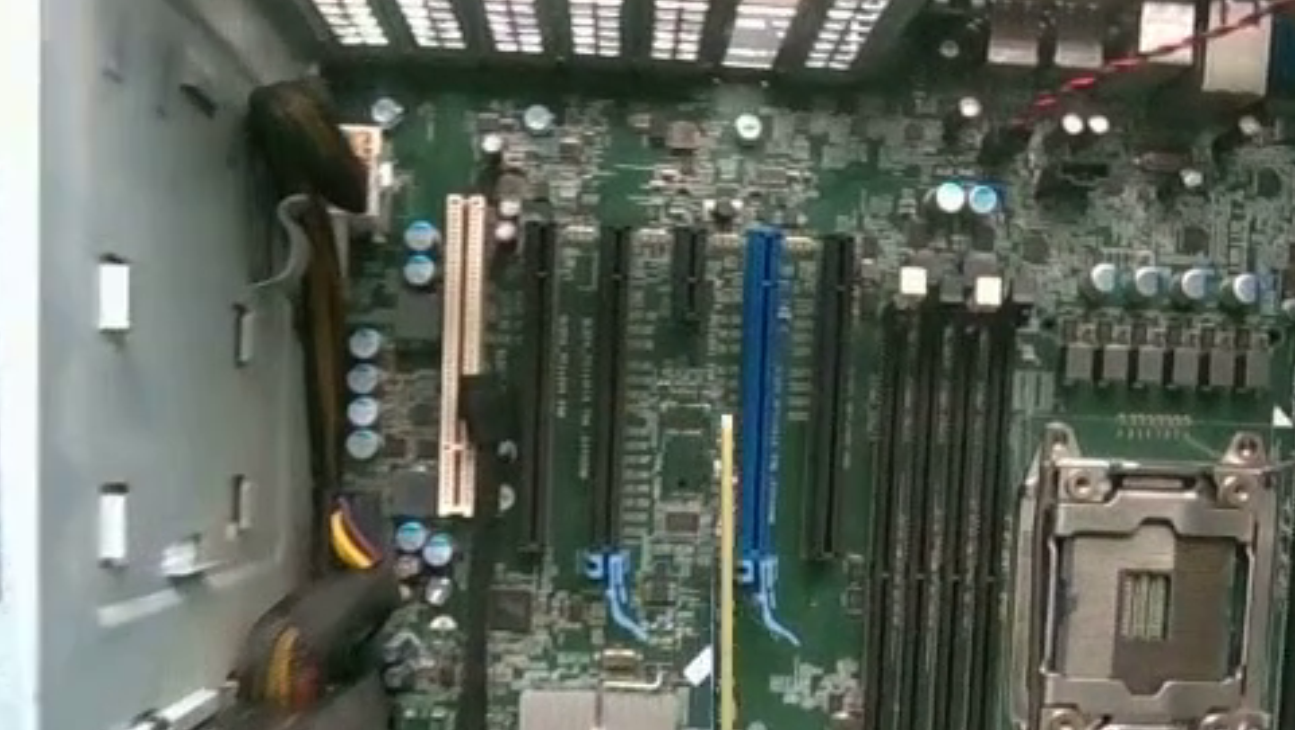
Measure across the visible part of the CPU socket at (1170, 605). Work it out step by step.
Actual span ~ 7.6 cm
Opposite edges: (1016, 599), (1269, 610)
Span in the image = sqrt((1269 - 1016)**2 + (610 - 599)**2) = 253 px
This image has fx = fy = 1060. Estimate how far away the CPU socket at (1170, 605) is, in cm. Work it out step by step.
Depth = focal length * actual span / span in the image = 1060 * 7.6 / 253 = 31.8 cm
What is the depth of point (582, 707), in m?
0.298
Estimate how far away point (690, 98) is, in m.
0.296
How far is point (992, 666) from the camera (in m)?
0.305
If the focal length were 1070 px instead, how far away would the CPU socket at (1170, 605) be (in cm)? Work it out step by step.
Depth = focal length * actual span / span in the image = 1070 * 7.6 / 253 = 32.1 cm
